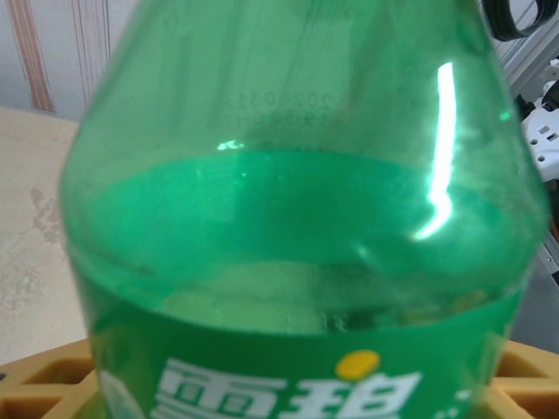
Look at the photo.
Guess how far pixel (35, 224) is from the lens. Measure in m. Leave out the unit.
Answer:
0.419
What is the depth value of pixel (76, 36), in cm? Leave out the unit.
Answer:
51.6
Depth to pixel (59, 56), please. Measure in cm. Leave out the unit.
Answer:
53.8
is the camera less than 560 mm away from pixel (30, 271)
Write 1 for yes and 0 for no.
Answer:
1
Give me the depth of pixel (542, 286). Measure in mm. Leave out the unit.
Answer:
624
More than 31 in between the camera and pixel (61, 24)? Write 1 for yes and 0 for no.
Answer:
0
